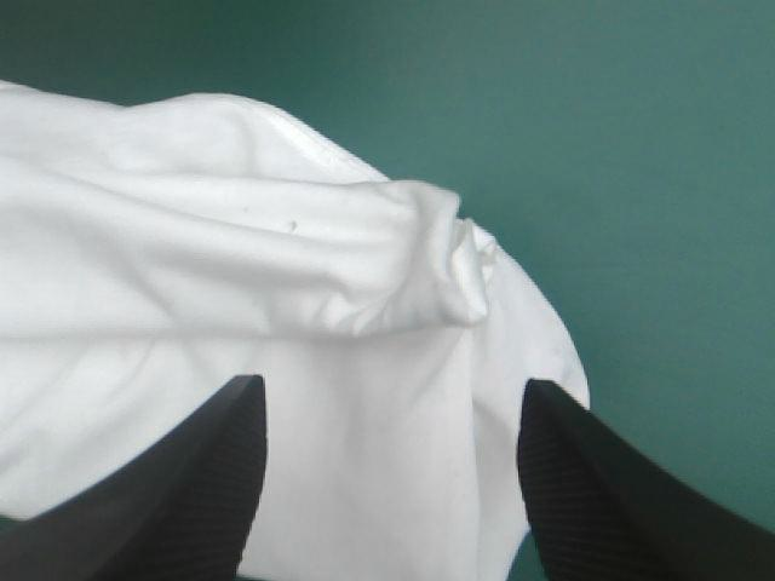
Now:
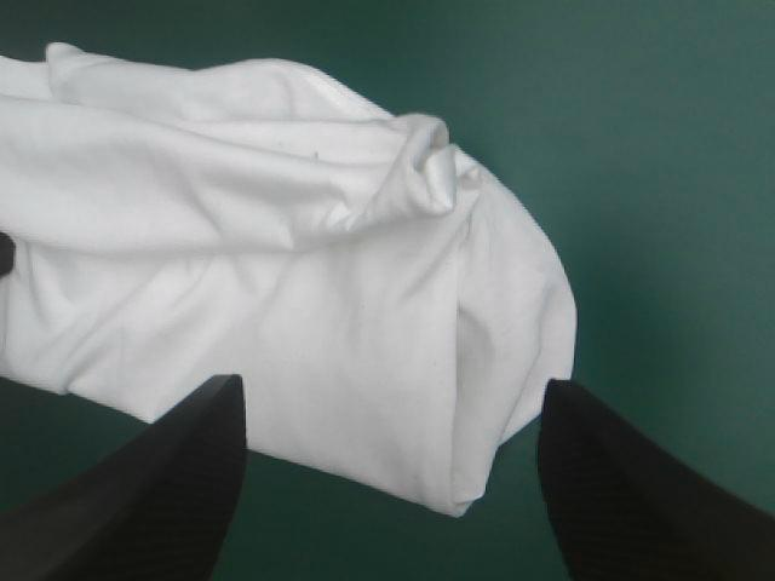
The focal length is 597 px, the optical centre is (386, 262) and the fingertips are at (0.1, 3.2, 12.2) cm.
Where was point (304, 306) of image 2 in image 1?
[285, 404]
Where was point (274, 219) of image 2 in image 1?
[246, 306]
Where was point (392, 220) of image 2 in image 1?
[414, 327]
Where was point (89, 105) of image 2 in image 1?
out of view
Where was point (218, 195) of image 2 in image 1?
[171, 275]
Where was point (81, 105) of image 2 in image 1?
out of view
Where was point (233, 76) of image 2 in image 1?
[175, 116]
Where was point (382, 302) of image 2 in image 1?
[388, 404]
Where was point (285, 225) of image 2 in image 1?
[260, 312]
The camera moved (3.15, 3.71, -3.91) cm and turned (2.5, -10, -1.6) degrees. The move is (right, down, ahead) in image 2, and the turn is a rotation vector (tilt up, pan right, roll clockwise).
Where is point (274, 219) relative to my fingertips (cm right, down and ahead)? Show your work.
Match in image 1: (246, 306)
Lens distortion: small
Without the rotation = (246, 306) rotated by (-2.5, 10, 1.6) degrees = (351, 328)
Shift in y = 328 - 219 = 109 px
Pixels from centre = 328 - 262 = 66 px
Depth = (focal length * move down - pixels from centre * move ahead) / shift = (597 * 3.71 - 66 * (-3.91)) / 109 = (2214.87 - (-258.06)) / 109 = 2472.93 / 109 = 22.7 cm
Right of the camera = (x - centre x) * depth / focal length = (274 - 386) * 22.7 / 597 = -4.3 cm
Down from the camera = (y - centre y) * depth / focal length = (219 - 262) * 22.7 / 597 = -1.6 cm
From the fingertips = (right, down, depth) - fingertips = (-4.3, -1.6, 22.7) - (0.1, 3.2, 12.2) = (-4.4, -4.8, 10.5) cm
Would closing now pinch that exact spot? no
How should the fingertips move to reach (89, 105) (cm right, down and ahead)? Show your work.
Match in image 1: out of view, so can't triangulate
Estimated depth ≈ 27.2 cm
Right of the camera = (x - centre x) * depth / focal length = (89 - 386) * 27.2 / 597 = -13.5 cm
Down from the camera = (y - centre y) * depth / focal length = (105 - 262) * 27.2 / 597 = -7.2 cm
From the fingertips = (right, down, depth) - fingertips = (-13.5, -7.2, 27.2) - (0.1, 3.2, 12.2) = (-13.6, -10.4, 15.0) cm
Would closing now pinch that exact spot? no
